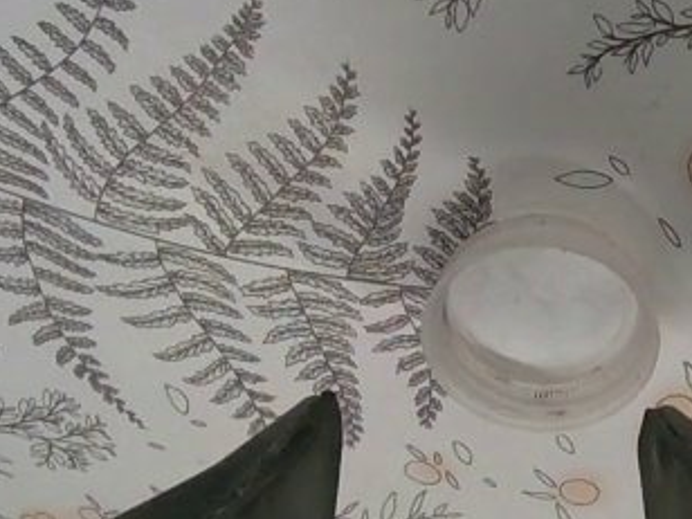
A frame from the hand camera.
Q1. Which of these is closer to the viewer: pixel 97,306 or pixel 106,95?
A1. Pixel 106,95

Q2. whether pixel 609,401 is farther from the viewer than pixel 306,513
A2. Yes

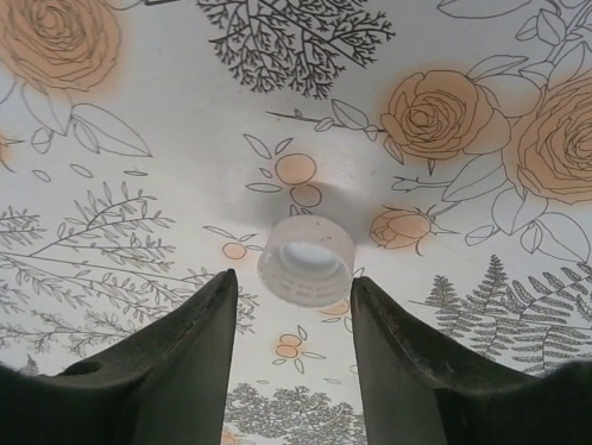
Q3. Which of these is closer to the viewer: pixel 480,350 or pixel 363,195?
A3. Pixel 363,195

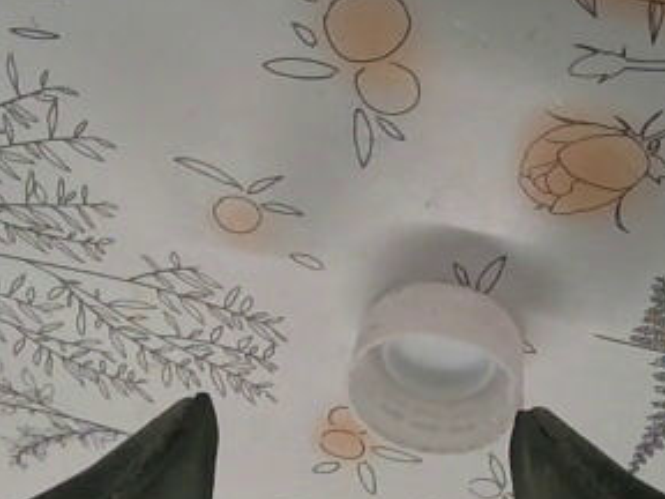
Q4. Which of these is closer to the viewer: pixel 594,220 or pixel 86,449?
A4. Pixel 594,220

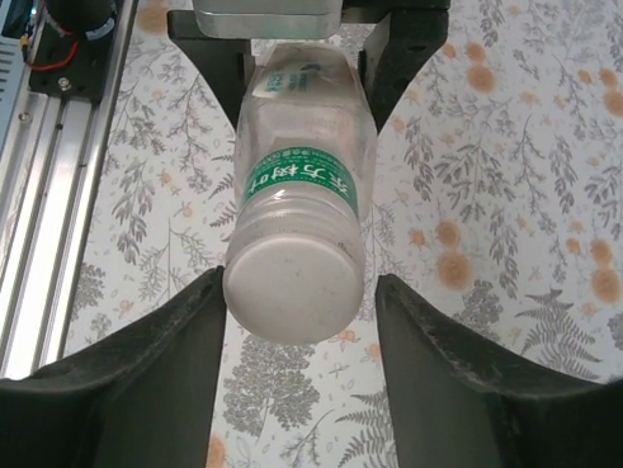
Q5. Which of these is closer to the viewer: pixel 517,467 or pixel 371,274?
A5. Pixel 517,467

